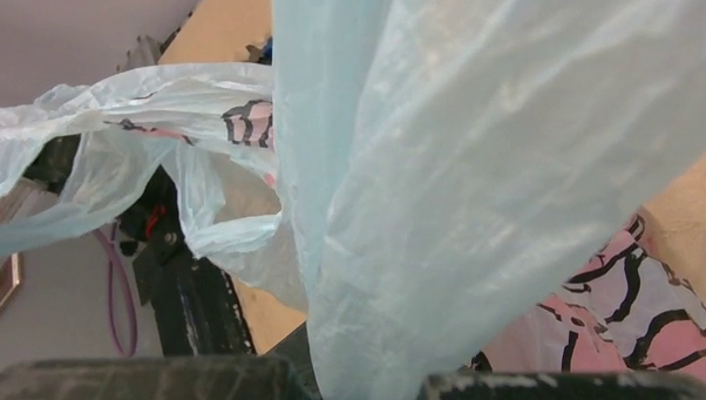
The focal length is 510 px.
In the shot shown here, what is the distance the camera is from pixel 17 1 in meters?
0.675

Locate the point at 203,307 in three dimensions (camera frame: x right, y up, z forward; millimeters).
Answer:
(-149, -108, 512)

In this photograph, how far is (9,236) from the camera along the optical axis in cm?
24.7

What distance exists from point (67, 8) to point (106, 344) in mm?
456

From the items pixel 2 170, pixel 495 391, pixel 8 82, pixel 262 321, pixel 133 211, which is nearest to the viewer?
pixel 495 391

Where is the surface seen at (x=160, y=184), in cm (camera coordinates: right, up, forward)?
(-22.4, 1.8, 59.9)

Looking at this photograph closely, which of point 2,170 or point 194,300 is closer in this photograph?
point 2,170

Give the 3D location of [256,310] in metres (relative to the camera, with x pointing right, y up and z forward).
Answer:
(-0.089, -0.101, 0.471)

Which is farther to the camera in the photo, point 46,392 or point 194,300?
point 194,300

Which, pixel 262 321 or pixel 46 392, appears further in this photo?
pixel 262 321

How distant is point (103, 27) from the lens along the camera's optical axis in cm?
74.3

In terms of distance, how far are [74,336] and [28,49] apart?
403mm

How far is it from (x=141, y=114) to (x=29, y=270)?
0.737 metres

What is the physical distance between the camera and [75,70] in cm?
77.1

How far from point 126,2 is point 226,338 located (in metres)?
0.523

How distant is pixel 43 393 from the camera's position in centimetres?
3.3

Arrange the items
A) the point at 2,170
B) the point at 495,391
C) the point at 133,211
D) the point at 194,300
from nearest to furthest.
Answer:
the point at 495,391 < the point at 2,170 < the point at 194,300 < the point at 133,211

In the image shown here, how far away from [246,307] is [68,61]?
52.1 centimetres

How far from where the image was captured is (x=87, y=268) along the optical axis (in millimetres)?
684

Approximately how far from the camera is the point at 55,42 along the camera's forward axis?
0.732 meters

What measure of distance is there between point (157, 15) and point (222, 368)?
831 mm

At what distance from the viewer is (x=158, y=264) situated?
0.576 m

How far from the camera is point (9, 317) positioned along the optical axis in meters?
0.799
